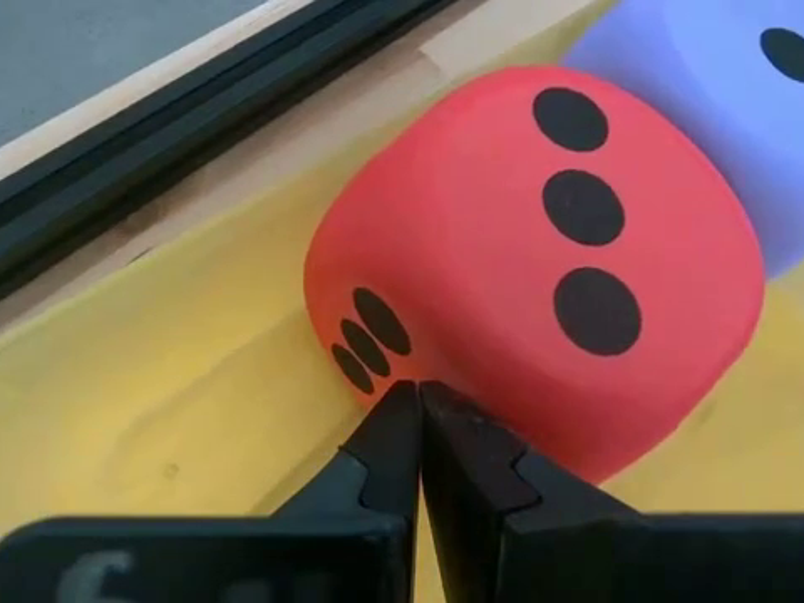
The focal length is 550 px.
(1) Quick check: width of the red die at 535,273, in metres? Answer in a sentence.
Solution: The breadth of the red die at 535,273 is about 0.073 m.
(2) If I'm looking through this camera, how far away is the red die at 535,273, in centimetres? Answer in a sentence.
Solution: The estimated depth of the red die at 535,273 from the camera is 9.5 cm.
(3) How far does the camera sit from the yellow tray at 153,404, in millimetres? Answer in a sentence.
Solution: Along the camera's viewing axis, the yellow tray at 153,404 is 155 mm out.
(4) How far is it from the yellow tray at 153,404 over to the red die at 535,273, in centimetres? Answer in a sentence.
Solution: Taking depth into account, the yellow tray at 153,404 and the red die at 535,273 are 11.5 cm apart.
